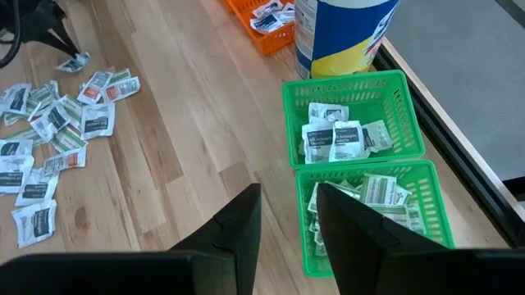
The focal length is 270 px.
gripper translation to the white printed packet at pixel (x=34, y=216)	Left by 335 millimeters, down by 164 millimeters and forward by 210 millimeters.
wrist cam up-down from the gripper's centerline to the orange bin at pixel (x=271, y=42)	Up by 63 millimeters.
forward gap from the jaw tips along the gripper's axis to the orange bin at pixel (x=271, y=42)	324 millimeters.
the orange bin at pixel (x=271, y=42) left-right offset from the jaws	Left by 6 millimeters.
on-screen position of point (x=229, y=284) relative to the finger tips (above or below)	Below.
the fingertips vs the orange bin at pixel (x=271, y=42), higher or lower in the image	Lower.
